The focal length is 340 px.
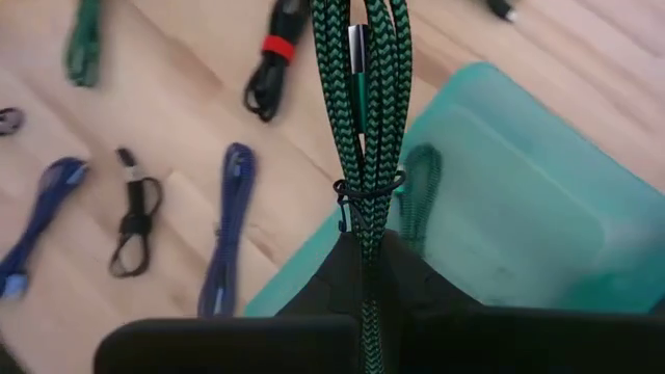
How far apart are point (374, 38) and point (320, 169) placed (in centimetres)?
21.6

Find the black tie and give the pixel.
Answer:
(366, 194)

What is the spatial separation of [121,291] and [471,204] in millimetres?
329

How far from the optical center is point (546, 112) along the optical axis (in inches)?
11.02

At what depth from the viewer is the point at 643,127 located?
27.0 centimetres

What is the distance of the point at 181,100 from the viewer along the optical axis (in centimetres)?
32.6

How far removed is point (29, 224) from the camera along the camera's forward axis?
1.058 feet

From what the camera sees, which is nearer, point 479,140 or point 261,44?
point 479,140

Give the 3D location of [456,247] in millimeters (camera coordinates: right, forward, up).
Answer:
(105, 279, -49)

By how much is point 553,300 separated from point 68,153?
1.525ft

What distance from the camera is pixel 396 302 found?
6.8 centimetres

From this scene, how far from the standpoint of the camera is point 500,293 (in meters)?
0.271

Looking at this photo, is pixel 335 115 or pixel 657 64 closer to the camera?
pixel 335 115

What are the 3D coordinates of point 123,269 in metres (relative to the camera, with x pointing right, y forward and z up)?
(-0.197, 0.318, -0.076)

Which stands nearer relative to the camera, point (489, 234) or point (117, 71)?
point (489, 234)

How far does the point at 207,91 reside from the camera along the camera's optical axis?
1.058 feet

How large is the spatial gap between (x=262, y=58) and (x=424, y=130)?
0.505 ft

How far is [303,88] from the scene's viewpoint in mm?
310
